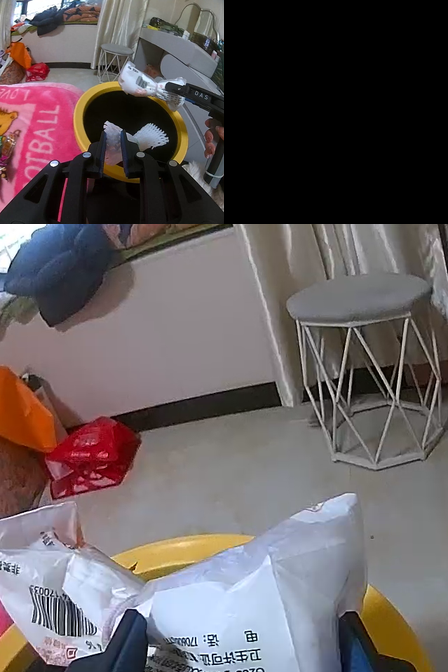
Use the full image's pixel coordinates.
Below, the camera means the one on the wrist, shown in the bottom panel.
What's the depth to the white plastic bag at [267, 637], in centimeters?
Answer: Roughly 9.2 cm
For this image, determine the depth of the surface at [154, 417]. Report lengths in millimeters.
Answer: Roughly 1663 mm
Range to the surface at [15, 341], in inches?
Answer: Roughly 62.4 in
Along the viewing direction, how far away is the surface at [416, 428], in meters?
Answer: Roughly 1.107 m
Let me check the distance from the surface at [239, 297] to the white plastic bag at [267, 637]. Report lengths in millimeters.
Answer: Roughly 1326 mm
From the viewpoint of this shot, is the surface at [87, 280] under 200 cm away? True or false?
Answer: True
